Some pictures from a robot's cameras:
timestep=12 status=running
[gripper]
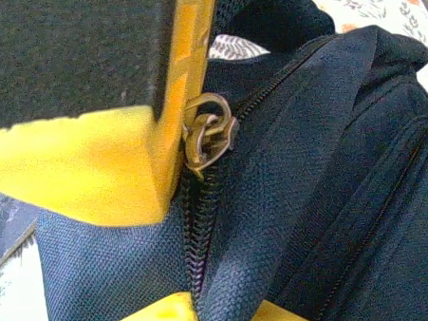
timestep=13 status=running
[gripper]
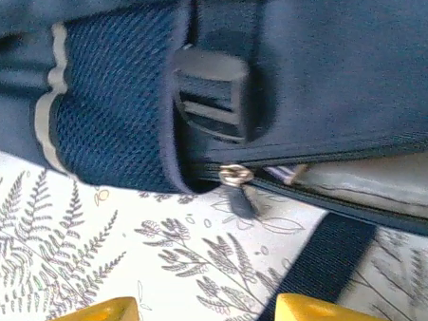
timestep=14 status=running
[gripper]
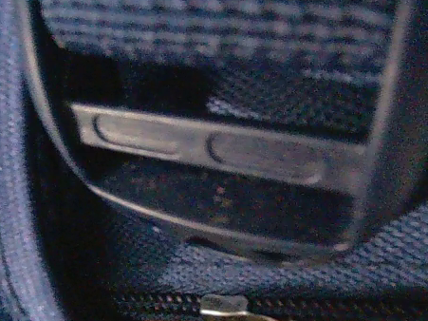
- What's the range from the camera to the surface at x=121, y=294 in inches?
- approximately 2.5 inches
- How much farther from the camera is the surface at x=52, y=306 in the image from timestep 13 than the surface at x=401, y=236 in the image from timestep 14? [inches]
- 5.8 inches
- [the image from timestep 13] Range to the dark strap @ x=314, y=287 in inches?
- approximately 6.4 inches
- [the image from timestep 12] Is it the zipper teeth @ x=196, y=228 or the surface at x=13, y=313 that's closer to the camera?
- the zipper teeth @ x=196, y=228
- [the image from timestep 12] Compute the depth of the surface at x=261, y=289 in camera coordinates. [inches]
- approximately 2.8 inches
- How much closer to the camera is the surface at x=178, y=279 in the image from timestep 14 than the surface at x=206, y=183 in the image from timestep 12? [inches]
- 0.9 inches
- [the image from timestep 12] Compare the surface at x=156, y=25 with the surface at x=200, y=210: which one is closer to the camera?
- the surface at x=156, y=25
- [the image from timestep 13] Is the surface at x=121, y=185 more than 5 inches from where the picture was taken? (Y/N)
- Y
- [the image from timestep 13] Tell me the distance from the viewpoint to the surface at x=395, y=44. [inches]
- approximately 4.3 inches
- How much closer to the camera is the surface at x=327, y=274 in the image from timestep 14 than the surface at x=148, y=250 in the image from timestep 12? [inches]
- 1.3 inches
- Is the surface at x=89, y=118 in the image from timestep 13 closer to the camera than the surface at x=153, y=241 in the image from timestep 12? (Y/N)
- N
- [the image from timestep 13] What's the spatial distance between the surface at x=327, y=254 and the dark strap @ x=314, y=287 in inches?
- approximately 0.6 inches
